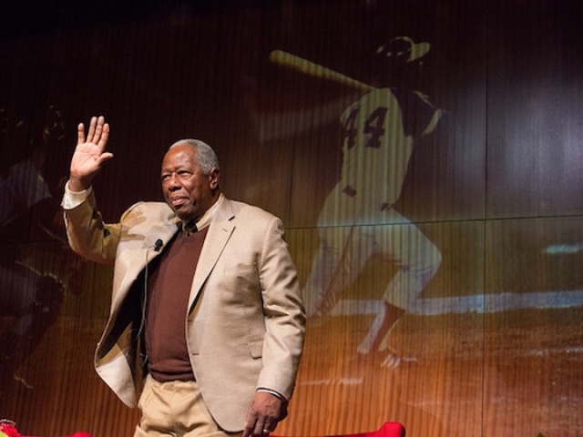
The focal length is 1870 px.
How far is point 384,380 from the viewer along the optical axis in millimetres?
9023

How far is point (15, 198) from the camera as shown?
36.3ft

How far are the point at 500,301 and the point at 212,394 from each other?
4.22 meters

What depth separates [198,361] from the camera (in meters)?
4.80

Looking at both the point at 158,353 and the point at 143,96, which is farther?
the point at 143,96

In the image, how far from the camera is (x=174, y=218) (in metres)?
5.53

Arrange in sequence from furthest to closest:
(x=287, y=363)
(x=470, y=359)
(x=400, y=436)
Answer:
(x=470, y=359) > (x=400, y=436) > (x=287, y=363)

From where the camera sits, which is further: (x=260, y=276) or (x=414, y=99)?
(x=414, y=99)

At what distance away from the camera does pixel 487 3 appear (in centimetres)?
963

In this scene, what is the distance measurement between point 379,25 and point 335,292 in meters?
1.55

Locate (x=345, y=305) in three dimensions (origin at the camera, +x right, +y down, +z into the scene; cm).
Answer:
(27, 43, 933)

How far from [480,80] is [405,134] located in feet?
1.52

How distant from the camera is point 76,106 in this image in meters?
11.1

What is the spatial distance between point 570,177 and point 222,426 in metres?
4.49

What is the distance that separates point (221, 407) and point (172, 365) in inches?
8.3

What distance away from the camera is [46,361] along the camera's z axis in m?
10.4

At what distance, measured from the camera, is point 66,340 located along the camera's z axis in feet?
34.0

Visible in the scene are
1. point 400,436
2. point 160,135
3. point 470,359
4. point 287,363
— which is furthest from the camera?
point 160,135

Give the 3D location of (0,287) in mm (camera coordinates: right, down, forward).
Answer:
(-1683, 398, 10828)

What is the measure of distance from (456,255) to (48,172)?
9.72ft

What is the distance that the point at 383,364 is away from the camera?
9.06 metres

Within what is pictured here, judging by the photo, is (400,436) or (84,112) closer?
(400,436)

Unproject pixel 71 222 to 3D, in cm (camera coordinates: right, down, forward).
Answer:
(-62, 1, 525)
